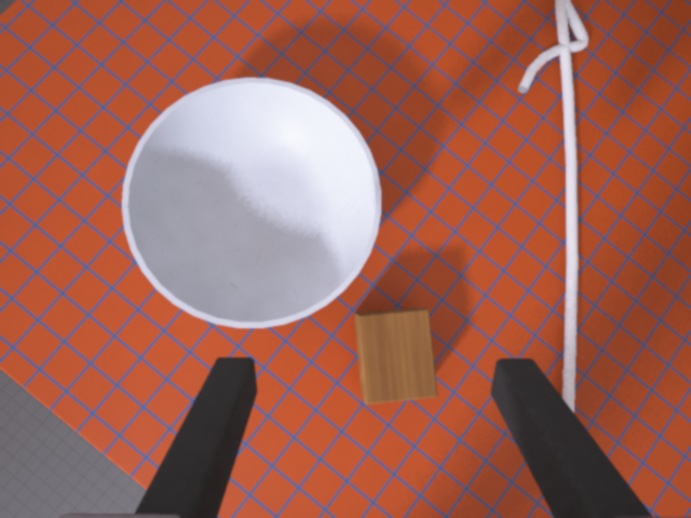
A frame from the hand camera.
(1) What's the range from the camera to the bowl at (252,203)? (Unit: inches)
Solution: 8.7 inches
(2) Give me the depth of the block at (395,355). (Unit: inches)
Solution: 7.8 inches
(3) camera to pixel (139,381) distance pls
(Unit: inches)
Solution: 8.3 inches
(4) What depth does the camera see pixel (49,9) at? (Unit: inches)
Solution: 9.0 inches
(5) Now find how far pixel (49,9) is from the bowl at (252,203). (Unit: inches)
Solution: 6.9 inches
(6) Give an estimate of the distance between the block at (395,355) and pixel (673,418). (Unit: inches)
Solution: 7.2 inches
